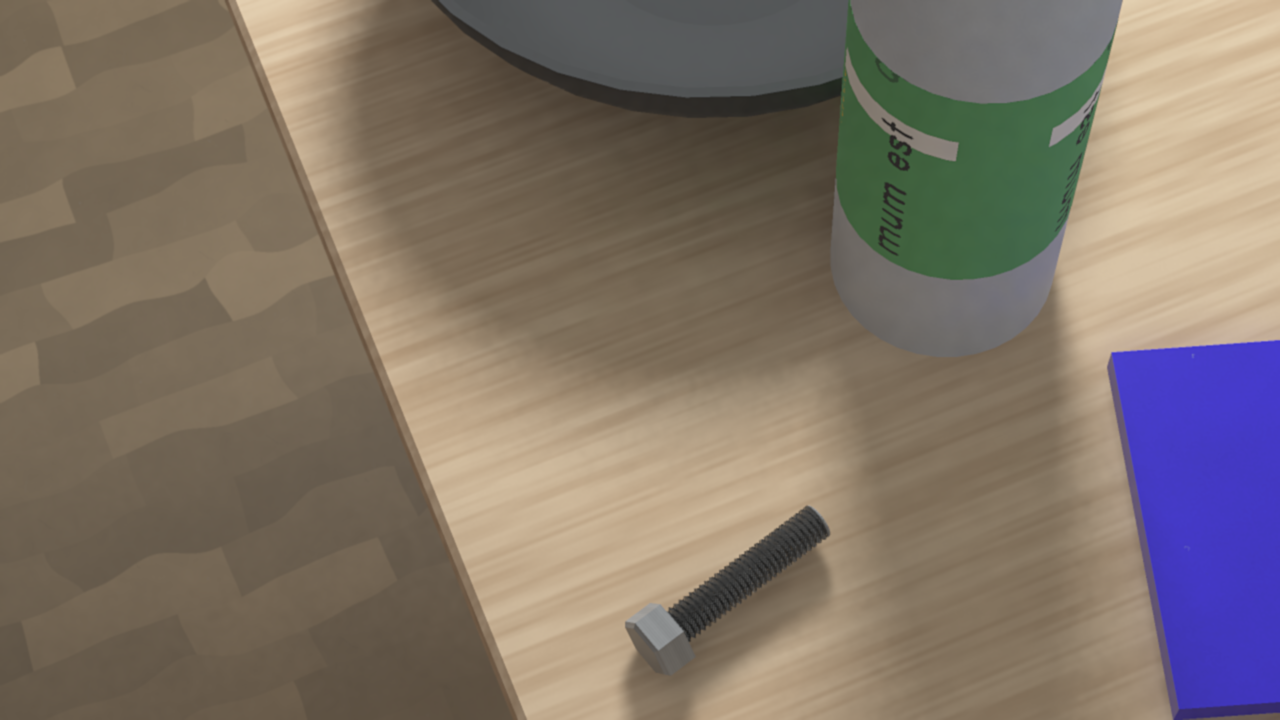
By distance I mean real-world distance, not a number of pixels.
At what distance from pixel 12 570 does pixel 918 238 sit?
115.2 cm

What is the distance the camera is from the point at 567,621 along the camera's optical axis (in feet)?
1.78

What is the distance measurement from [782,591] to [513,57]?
155mm

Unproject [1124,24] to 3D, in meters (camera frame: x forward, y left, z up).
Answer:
(0.625, -0.138, 0.096)

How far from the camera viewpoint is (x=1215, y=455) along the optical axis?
0.55 metres

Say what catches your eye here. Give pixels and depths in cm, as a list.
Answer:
- bolt [721, 593]: 53.3 cm

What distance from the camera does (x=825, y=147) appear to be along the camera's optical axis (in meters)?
0.61

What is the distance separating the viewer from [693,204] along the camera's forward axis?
60.1cm

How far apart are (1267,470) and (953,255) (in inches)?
3.87

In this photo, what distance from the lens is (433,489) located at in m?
0.56

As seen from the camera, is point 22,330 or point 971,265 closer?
point 971,265

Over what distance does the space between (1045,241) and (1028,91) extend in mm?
75

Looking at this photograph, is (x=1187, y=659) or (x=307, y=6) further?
(x=307, y=6)

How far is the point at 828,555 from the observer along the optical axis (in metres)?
0.55

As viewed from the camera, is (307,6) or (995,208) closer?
(995,208)

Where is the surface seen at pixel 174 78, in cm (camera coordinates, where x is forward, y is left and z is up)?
(174.5, 37.2, 22.5)

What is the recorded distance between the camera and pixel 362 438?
1.58 m

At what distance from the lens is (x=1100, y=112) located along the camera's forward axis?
611mm
